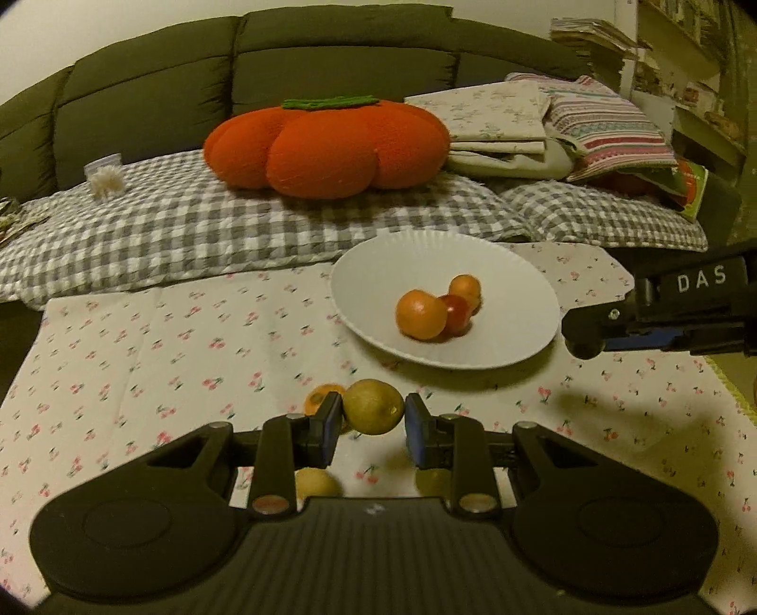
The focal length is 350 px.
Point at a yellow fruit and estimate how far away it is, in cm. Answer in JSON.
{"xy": [317, 483], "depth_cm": 18.7}
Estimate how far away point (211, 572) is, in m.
0.040
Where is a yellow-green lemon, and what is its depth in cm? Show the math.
Pixel: (373, 406)
Edges: (373, 379), (373, 435)
Size in the image = 435 - 379 = 56 px
Real size: about 2.5 cm
Depth = focal length * real size / size in the image = 350 * 2.5 / 56 = 15.6 cm
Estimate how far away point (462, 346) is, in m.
0.292
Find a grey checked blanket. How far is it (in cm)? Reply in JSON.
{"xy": [189, 227], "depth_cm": 37.7}
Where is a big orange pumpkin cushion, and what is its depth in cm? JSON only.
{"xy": [327, 142], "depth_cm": 36.3}
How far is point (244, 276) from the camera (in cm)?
37.9
